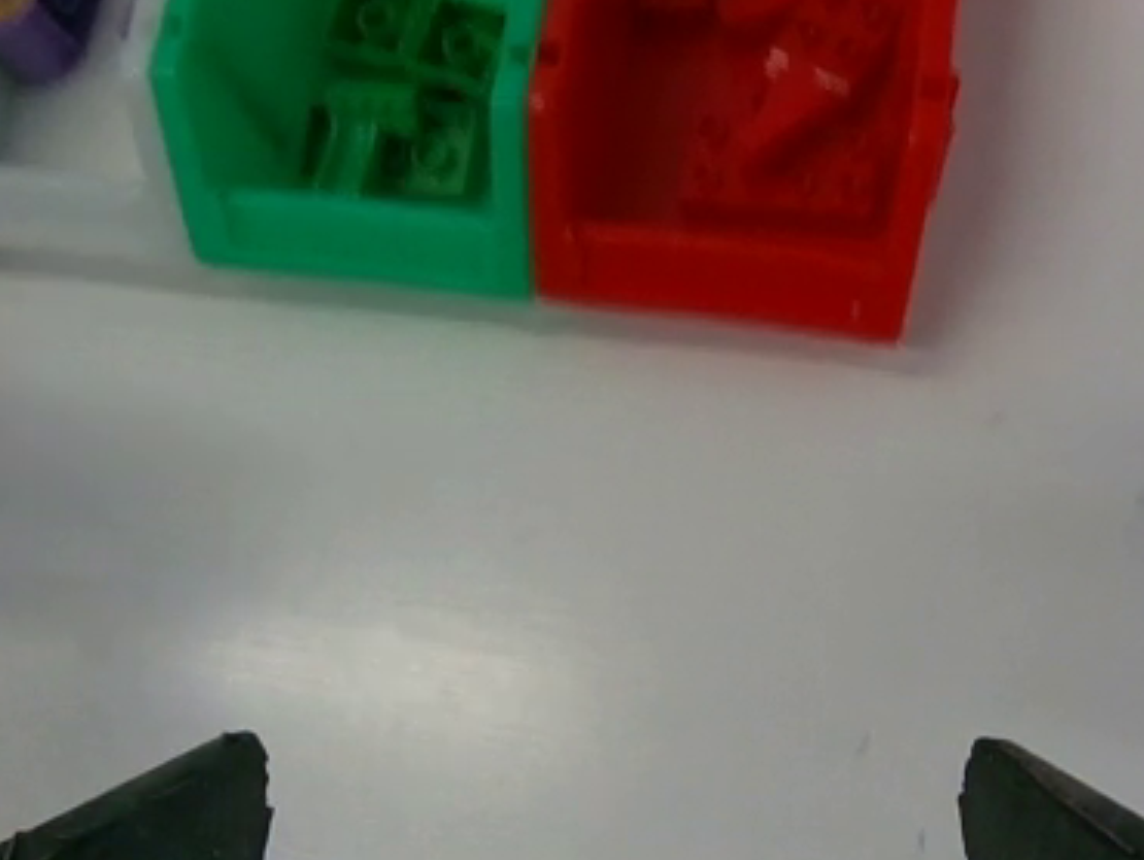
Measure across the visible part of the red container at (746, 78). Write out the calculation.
Physical size: about 12.1 cm
Edges: (538, 60), (949, 113)
Size in pixels = sqrt((949 - 538)^2 + (113 - 60)^2) = 414 px
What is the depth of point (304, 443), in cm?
43.3
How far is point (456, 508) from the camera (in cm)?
42.2
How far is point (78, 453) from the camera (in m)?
0.444
